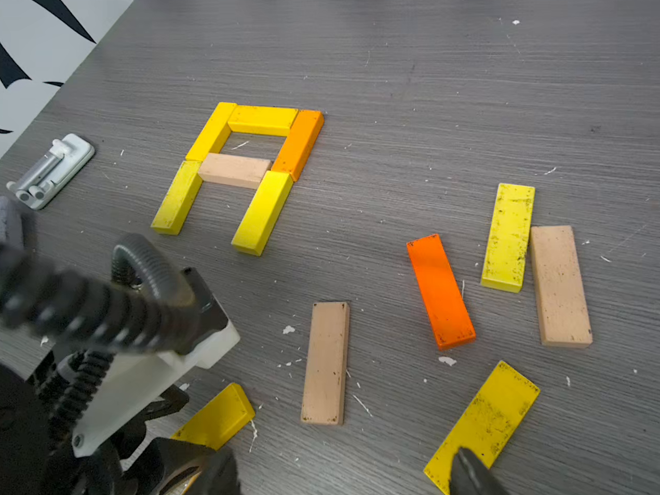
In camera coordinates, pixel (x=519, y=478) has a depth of 21 cm.
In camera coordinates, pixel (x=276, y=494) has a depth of 25 cm.
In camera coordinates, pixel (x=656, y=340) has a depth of 22 cm.
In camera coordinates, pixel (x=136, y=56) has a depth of 63 cm.
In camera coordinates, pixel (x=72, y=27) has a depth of 73 cm.
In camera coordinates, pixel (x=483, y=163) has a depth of 32 cm.
